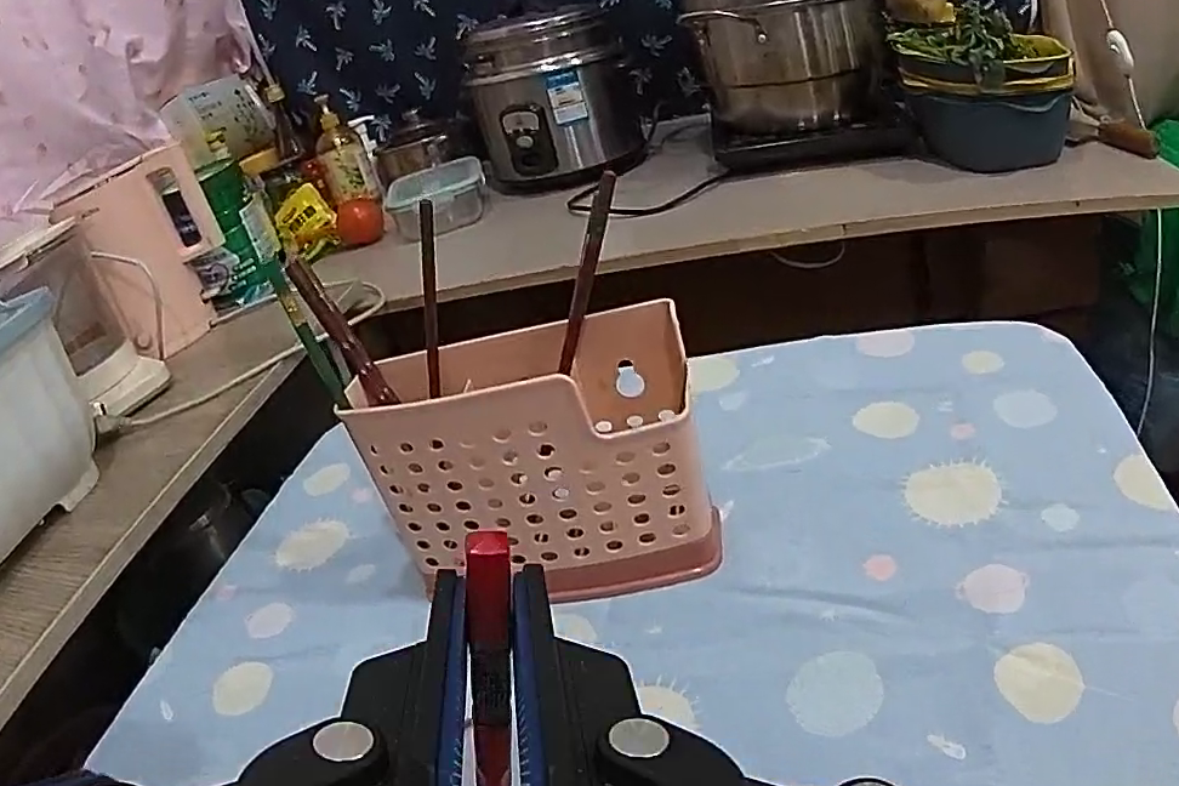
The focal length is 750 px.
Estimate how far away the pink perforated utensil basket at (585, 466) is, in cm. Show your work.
True size ≈ 18.1 cm
Edges: (385, 500), (696, 435)
Size in pixels = √((696 - 385)² + (500 - 435)²) = 318 px
Depth = focal length · true size / size in pixels = 750 · 18.1 / 318 = 42.7 cm
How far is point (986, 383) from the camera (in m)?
0.464
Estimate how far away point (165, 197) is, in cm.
88.8
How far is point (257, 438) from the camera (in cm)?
87.6
